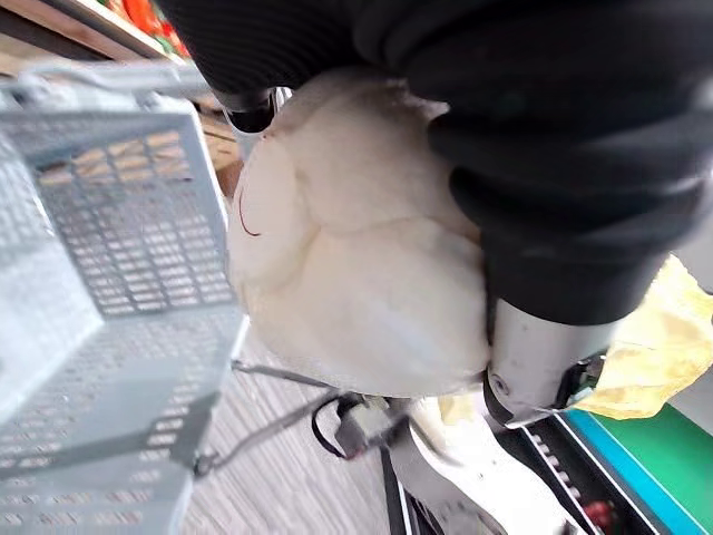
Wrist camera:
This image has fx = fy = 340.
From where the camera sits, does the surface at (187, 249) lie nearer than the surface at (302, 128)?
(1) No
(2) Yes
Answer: 1
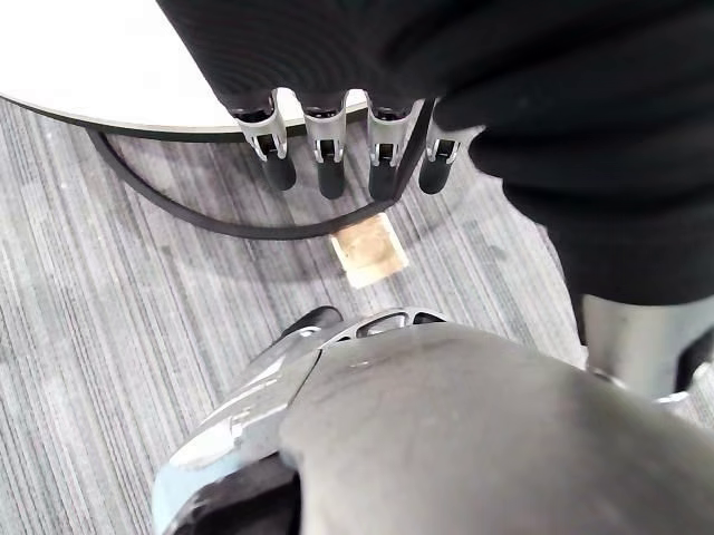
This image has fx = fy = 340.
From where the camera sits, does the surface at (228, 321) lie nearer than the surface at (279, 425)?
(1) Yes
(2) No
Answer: 2
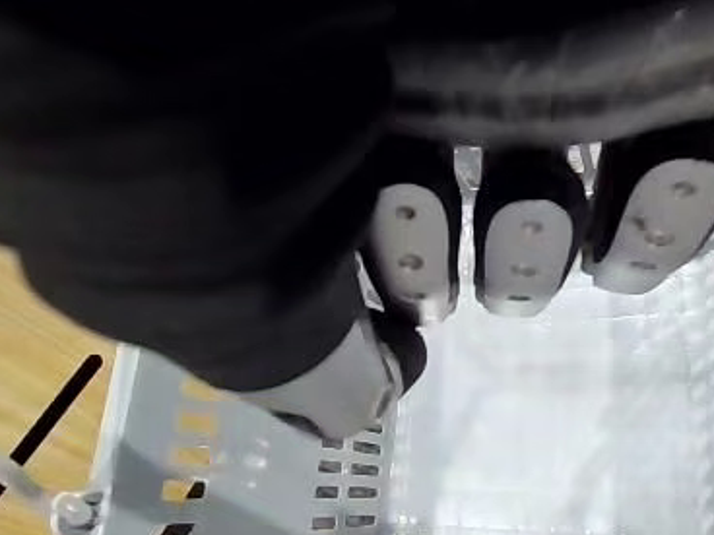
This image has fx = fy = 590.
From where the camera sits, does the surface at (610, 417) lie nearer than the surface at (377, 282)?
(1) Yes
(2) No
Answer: 2
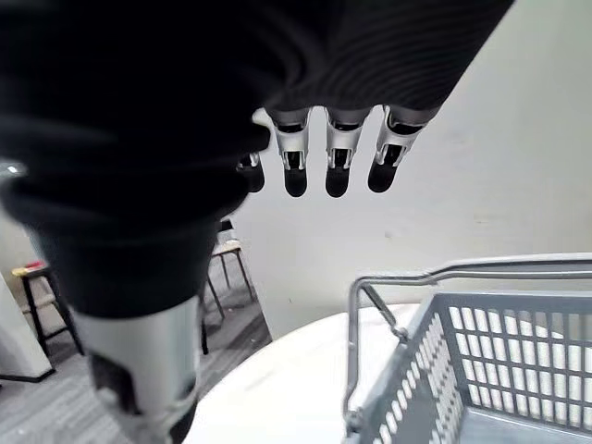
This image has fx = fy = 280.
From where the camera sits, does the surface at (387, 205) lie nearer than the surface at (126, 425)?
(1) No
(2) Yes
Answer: 1
